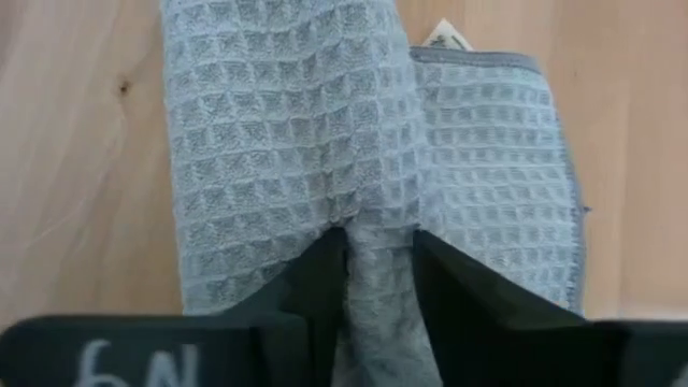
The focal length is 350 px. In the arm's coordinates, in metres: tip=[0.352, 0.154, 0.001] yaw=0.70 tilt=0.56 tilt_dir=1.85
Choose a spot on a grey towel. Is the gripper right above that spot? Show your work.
Grey towel: at (375, 242)
Going straight down, the gripper lands at: (377, 253)
Gap right in the picture ~ -0.002 m
Gap up in the picture ~ 0.003 m
Picture right, in the arm's axes = (cos(yaw), sin(yaw)) = (cos(0.70), sin(0.70)) = (0.765, 0.644)
Picture up, in the arm's axes = (-sin(yaw), cos(yaw)) = (-0.644, 0.765)
Move = gap right * picture right + gap up * picture up = -0.002 * (0.765, 0.644) + 0.003 * (-0.644, 0.765) = (-0.003, 0.001) m
Target = tip + move = (0.352, 0.154) + (-0.003, 0.001) = (0.349, 0.155) m
Length of the move = sqrt((-0.003)**2 + 0.001**2) = 0.003 m
Lined up (within 0.02 m)? 0.003 < 0.02, so yes
